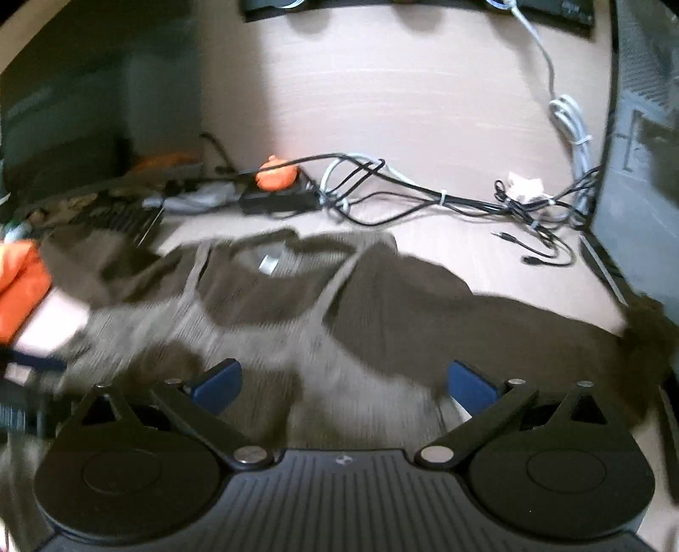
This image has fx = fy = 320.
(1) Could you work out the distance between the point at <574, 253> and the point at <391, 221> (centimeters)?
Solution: 24.9 centimetres.
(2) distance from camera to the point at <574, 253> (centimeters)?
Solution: 32.9 centimetres.
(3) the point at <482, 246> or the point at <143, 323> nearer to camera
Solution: The point at <143, 323>.
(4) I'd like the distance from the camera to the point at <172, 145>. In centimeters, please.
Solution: 33.4 centimetres.
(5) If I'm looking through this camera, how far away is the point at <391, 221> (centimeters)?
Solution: 38.8 centimetres.
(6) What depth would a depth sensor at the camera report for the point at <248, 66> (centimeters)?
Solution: 36.4 centimetres.
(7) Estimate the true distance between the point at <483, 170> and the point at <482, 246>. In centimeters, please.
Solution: 12.3 centimetres.
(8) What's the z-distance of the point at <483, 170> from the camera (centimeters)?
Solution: 38.6 centimetres.
